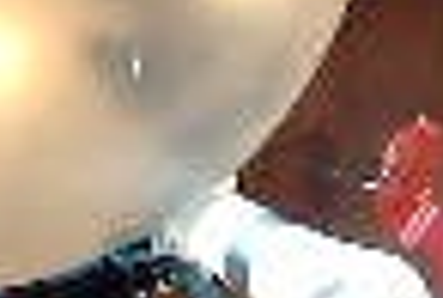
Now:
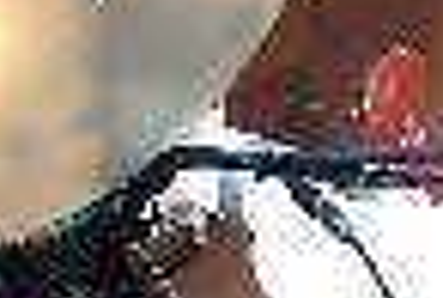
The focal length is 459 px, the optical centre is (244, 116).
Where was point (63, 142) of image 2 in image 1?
[84, 197]
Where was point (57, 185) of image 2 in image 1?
[74, 236]
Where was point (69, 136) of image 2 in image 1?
[91, 192]
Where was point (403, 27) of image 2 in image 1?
[427, 99]
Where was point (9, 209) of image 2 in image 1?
[26, 253]
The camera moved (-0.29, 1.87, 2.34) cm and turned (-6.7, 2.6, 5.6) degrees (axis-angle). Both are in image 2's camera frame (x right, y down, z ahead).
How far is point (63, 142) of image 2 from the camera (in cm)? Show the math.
Same point in image 1: (84, 197)
Lens distortion: too large to triangulate
Depth ≈ 37.4 cm
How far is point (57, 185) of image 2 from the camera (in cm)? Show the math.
Same point in image 1: (74, 236)
Lens distortion: too large to triangulate
Depth ≈ 37.7 cm
